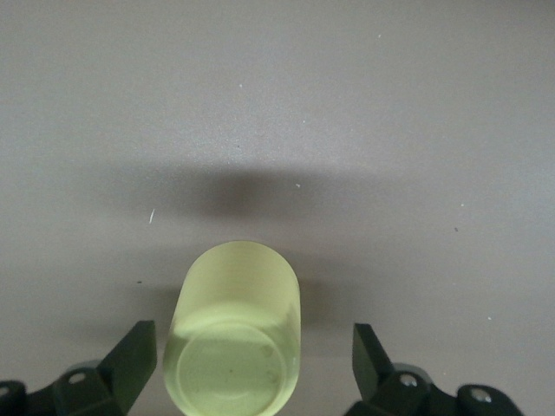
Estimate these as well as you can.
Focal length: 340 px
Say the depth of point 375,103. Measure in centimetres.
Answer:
It's roughly 21.1 cm from the lens.
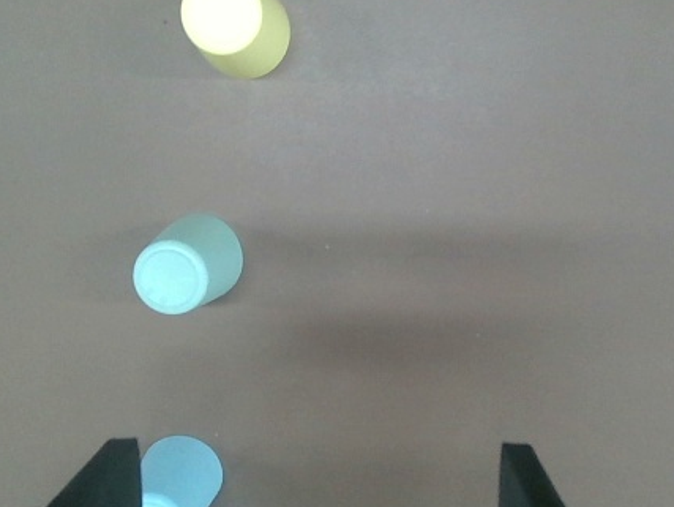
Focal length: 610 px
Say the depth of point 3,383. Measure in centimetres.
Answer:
It's roughly 57.0 cm from the lens.
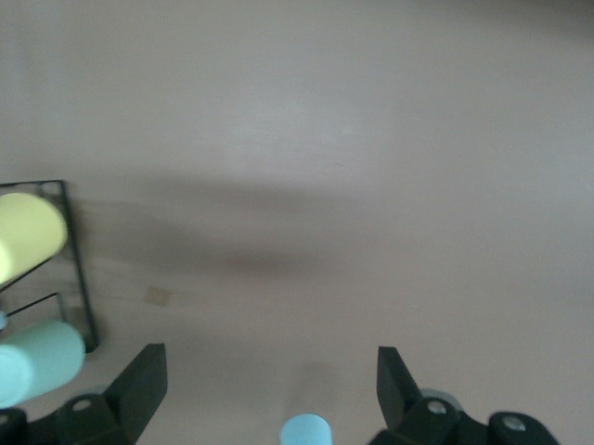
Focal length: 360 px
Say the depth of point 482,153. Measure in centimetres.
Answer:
It's roughly 47.5 cm from the lens.
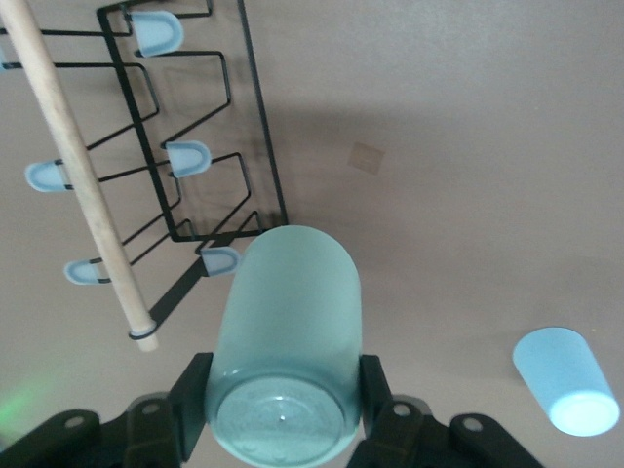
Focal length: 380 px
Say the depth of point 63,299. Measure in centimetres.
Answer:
It's roughly 48.9 cm from the lens.
